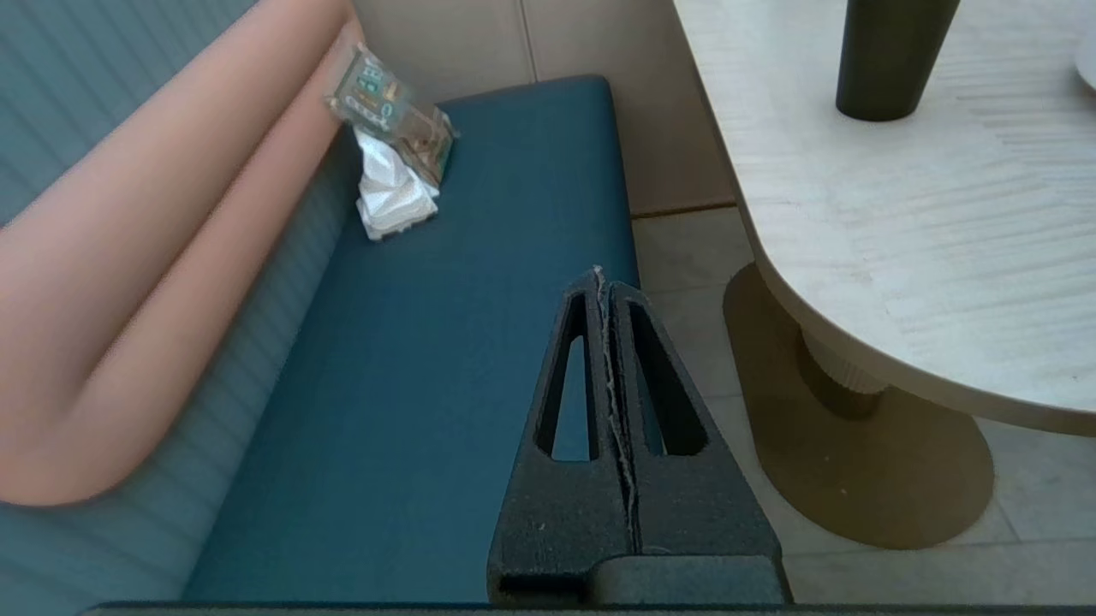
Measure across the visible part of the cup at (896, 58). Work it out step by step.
Real size ≈ 6.6 cm
Edge pixels: (842, 51), (934, 63)
Size in pixels = √((934 − 842)² + (63 − 51)²) = 93 px
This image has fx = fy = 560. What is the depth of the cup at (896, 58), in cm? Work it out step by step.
Depth = focal length × real size ÷ size in pixels = 560 × 6.6 ÷ 93 = 39.7 cm
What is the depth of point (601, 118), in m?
1.179
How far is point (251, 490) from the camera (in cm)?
68.7
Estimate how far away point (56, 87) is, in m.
0.536
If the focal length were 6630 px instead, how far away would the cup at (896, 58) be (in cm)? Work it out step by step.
Depth = focal length × real size ÷ size in pixels = 6630 × 6.6 ÷ 93 = 470.5 cm
